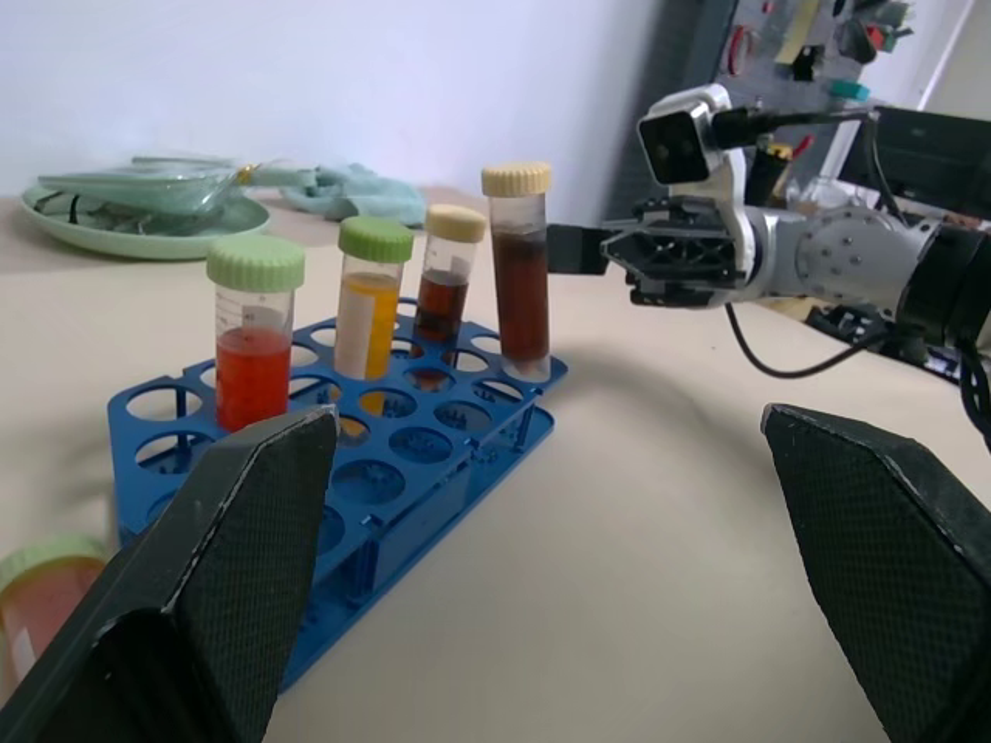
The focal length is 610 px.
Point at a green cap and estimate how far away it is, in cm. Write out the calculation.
Position in the image: (259, 263)
Edge pixels: (206, 263), (304, 263)
Size in the image = 304 - 206 = 98 px
True size ~ 3.4 cm
Depth = focal length * true size / size in the image = 610 * 3.4 / 98 = 21.2 cm
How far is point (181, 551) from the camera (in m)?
0.060
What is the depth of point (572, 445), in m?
0.359
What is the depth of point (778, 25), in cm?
115.4
